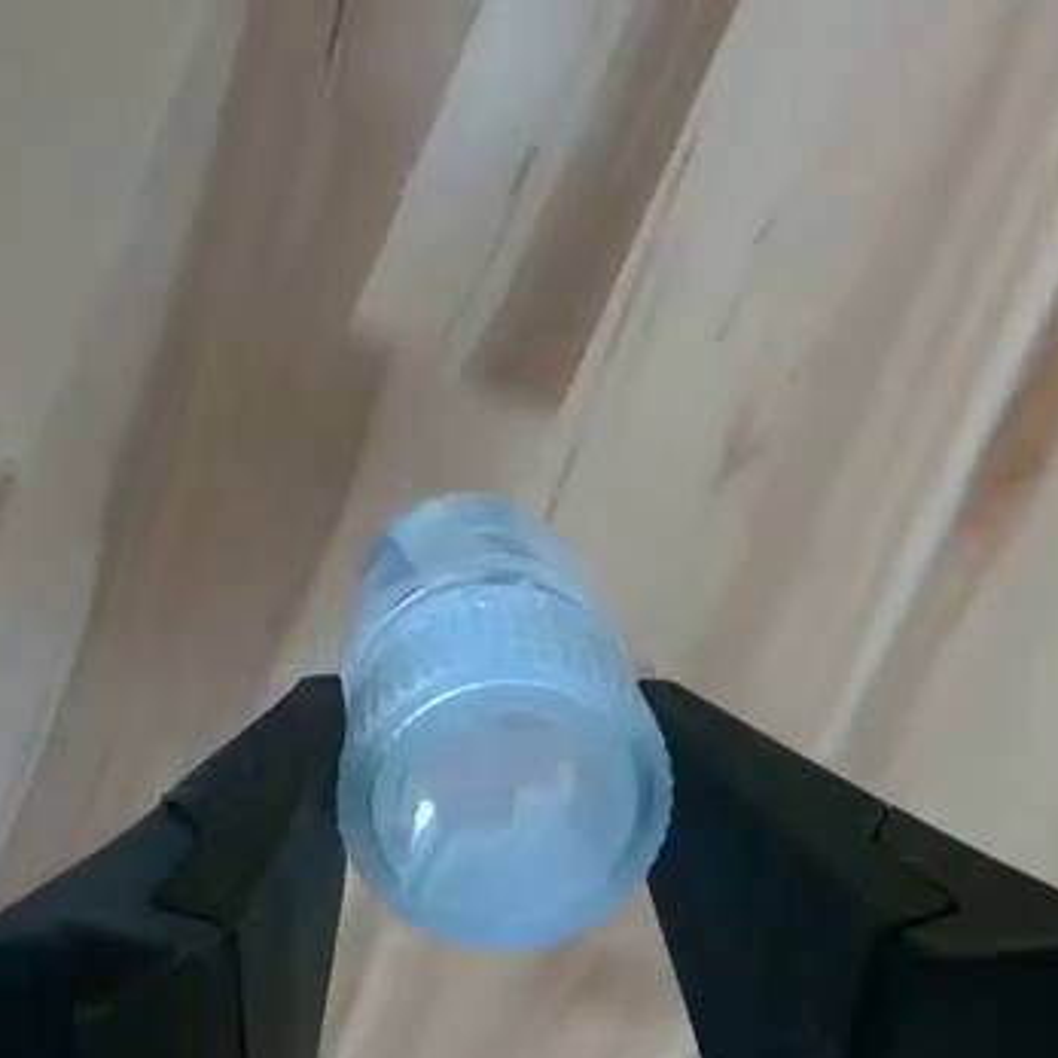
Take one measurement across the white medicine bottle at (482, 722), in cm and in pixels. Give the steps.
Actual size ≈ 2.9 cm
Opposite edges: (346, 722), (657, 722)
Size in the image = 657 − 346 = 311 px
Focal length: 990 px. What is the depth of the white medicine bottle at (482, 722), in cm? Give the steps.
Distance from the camera = focal length × actual size ÷ size in the image = 990 × 2.9 ÷ 311 = 9.2 cm
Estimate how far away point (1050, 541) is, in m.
0.216
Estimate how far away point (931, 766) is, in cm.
22.2
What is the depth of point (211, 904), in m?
0.060
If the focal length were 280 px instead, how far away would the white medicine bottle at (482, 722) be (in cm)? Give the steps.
Distance from the camera = focal length × actual size ÷ size in the image = 280 × 2.9 ÷ 311 = 2.6 cm
